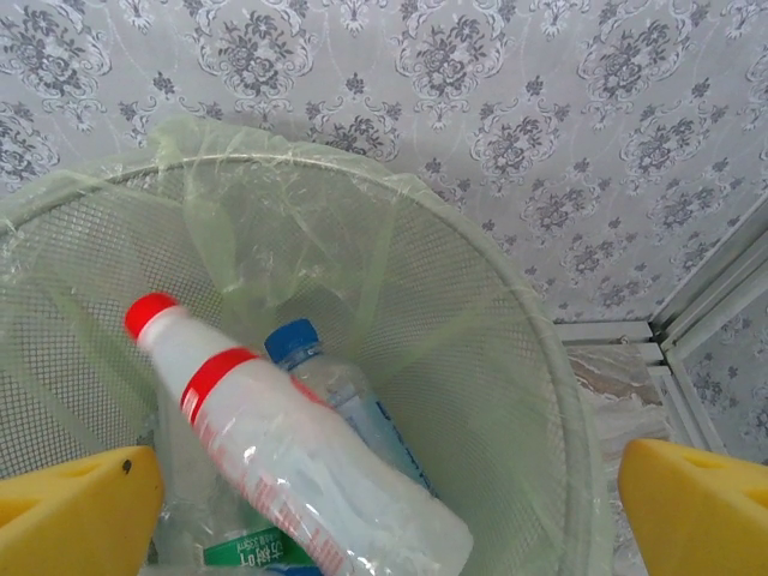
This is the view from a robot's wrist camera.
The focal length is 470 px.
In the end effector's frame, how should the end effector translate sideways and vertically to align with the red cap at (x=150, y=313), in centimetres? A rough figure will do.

The alignment correction needed for the red cap at (x=150, y=313) in the tool frame is 12 centimetres to the left and 4 centimetres down.

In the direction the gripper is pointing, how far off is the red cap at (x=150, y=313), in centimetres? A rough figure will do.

It's 15 centimetres.

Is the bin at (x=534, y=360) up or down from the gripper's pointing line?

In the gripper's frame, pointing straight at the bin at (x=534, y=360) requires the gripper to move down.

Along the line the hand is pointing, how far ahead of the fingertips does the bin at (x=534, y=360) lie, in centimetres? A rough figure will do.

Around 8 centimetres to go.

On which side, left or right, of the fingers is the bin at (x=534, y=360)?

From what I can see, right.

